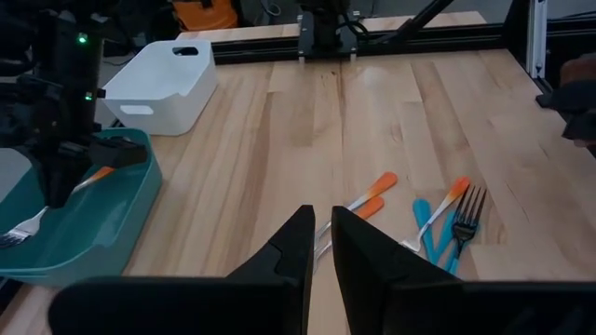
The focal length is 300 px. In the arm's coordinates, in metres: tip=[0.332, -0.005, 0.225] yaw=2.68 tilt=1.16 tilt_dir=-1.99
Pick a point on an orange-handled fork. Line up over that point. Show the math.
Orange-handled fork: at (373, 203)
Going straight down, the gripper lands: below the image
Error right in the image ≈ 0.063 m
Error up in the image ≈ 0.182 m
Image right, in the arm's axes = (cos(yaw), sin(yaw)) = (cos(2.68), sin(2.68)) = (-0.895, 0.445)
Image up, in the arm's axes = (-sin(yaw), cos(yaw)) = (-0.445, -0.895)
Move = error right × image right + error up × image up = 0.063 × (-0.895, 0.445) + 0.182 × (-0.445, -0.895) = (-0.137, -0.135) m
Goal = tip + move = (0.332, -0.005) + (-0.137, -0.135) = (0.195, -0.140) m
Length of the move = √((-0.137)² + (-0.135)²) = 0.192 m
Lined up already (within 0.02 m)? 0.192 ≥ 0.02, so no
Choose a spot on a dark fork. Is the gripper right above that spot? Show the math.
Dark fork: at (464, 228)
Going straight down, the gripper lands: below the image
Error right in the image ≈ 0.159 m
Error up in the image ≈ 0.137 m
Image right, in the arm's axes = (cos(yaw), sin(yaw)) = (cos(2.68), sin(2.68)) = (-0.895, 0.445)
Image up, in the arm's axes = (-sin(yaw), cos(yaw)) = (-0.445, -0.895)
Move = error right × image right + error up × image up = 0.159 × (-0.895, 0.445) + 0.137 × (-0.445, -0.895) = (-0.203, -0.052) m
Goal = tip + move = (0.332, -0.005) + (-0.203, -0.052) = (0.129, -0.057) m
Length of the move = √((-0.203)² + (-0.052)²) = 0.210 m
Lined up (within 0.02 m)? 0.210 ≥ 0.02, so no
